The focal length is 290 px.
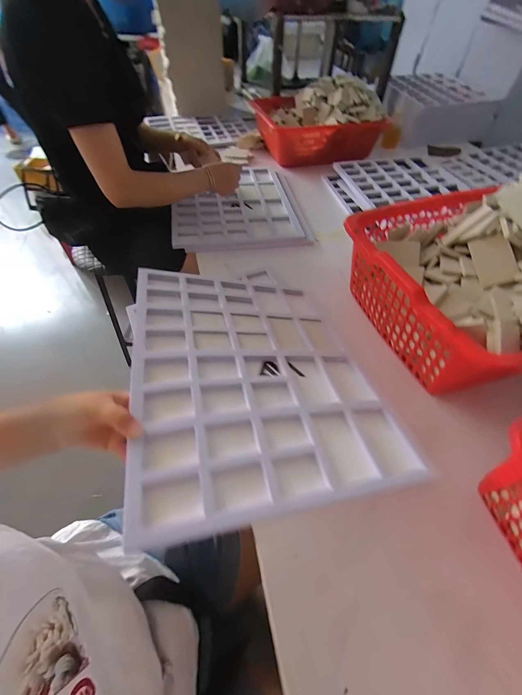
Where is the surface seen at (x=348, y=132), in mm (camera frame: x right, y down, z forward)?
(330, -808, 1094)

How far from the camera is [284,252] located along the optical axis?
81.9 cm

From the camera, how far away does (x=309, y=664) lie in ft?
1.09

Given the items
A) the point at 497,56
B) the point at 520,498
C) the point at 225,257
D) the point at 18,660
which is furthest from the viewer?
the point at 497,56

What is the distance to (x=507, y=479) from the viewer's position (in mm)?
369

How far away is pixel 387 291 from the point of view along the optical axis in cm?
52.3

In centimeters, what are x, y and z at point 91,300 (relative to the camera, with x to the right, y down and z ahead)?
(-121.5, -33.9, 208.7)

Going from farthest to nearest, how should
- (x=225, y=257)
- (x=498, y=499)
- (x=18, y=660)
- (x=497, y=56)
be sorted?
(x=497, y=56), (x=225, y=257), (x=498, y=499), (x=18, y=660)

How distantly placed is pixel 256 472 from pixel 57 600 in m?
0.17

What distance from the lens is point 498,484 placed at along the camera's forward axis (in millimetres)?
383

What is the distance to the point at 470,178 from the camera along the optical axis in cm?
103.4

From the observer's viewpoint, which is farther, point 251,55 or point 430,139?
point 251,55

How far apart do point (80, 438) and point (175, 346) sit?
5.99 inches

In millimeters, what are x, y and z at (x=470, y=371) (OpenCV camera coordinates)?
(302, 35, 420)

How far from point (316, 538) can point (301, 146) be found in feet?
4.08

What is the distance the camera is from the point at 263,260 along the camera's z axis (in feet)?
2.69

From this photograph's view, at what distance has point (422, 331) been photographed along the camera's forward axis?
0.48 m

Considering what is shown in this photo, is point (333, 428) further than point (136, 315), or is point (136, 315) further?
point (136, 315)

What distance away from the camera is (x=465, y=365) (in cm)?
42.2

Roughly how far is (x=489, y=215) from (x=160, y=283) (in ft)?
1.98

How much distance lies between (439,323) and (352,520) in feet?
1.01

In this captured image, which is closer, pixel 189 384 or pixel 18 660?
pixel 18 660

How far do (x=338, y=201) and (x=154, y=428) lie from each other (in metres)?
0.96
